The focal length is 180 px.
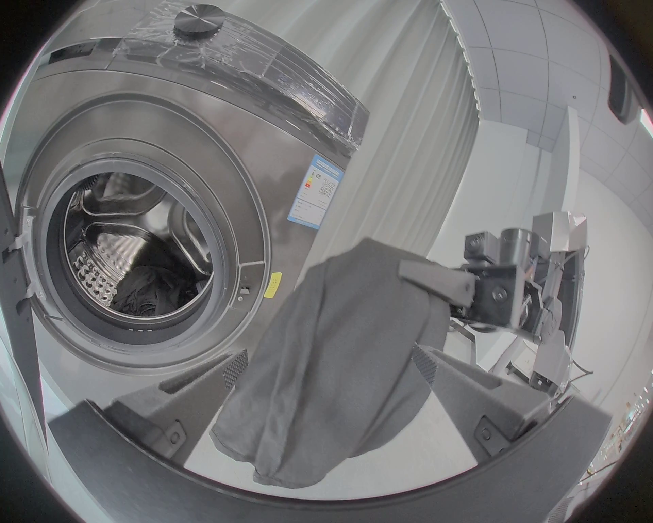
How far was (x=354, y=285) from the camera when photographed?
0.400ft

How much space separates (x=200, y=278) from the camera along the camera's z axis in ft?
1.606

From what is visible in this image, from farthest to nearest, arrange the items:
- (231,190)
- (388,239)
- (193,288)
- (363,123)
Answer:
(388,239) > (193,288) > (363,123) > (231,190)

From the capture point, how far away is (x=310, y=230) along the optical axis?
29.9 centimetres

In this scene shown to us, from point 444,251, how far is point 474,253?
2.370 metres

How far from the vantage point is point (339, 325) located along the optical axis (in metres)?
0.118

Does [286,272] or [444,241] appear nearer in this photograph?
[286,272]

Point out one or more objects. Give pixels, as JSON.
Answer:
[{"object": "garment", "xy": [327, 367]}]

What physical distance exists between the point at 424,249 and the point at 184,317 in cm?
225.9

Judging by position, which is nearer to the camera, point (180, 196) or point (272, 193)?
point (180, 196)

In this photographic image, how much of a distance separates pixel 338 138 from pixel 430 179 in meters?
1.467

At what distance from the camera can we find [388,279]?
0.121 m

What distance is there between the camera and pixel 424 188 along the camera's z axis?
4.252 ft

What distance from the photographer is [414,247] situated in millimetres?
1745

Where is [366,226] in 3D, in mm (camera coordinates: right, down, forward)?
(249, -216, 1071)

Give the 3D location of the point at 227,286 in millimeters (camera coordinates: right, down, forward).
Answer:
(-160, 41, 262)

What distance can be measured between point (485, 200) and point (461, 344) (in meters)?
1.804

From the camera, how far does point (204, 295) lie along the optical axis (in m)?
0.302
